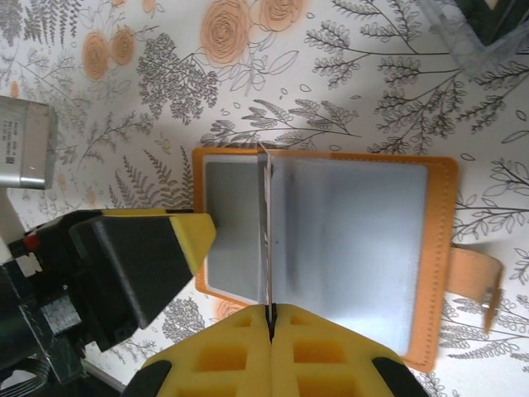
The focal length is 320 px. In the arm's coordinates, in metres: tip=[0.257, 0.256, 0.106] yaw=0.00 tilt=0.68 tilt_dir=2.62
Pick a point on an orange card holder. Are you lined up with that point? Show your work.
Orange card holder: pixel (438, 248)
Where the gripper would land if lowered vertically: (366, 250)
Gap right in the picture ~ 0.032 m
Gap up in the picture ~ 0.005 m
Picture right, in the arm's axes = (cos(yaw), sin(yaw)) = (cos(0.00), sin(0.00)) = (1.000, 0.000)
Picture up, in the arm's axes = (-sin(yaw), cos(yaw)) = (0.000, 1.000)
Move = gap right * picture right + gap up * picture up = 0.032 * (1.000, 0.000) + 0.005 * (0.000, 1.000) = (0.032, 0.005) m
Target = tip + move = (0.257, 0.256) + (0.032, 0.005) = (0.289, 0.261) m
Distance to move = sqrt(0.032**2 + 0.005**2) = 0.032 m
Lined up (within 0.02 m)? 0.032 >= 0.02, so no
